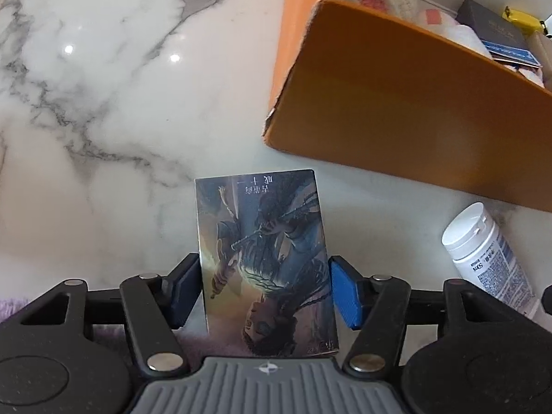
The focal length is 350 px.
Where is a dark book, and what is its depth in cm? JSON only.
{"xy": [260, 226], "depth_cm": 14.2}
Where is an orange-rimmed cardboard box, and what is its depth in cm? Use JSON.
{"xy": [370, 91], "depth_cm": 14.1}
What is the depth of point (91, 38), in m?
0.216
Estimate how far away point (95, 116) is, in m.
0.196
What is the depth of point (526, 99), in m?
0.119
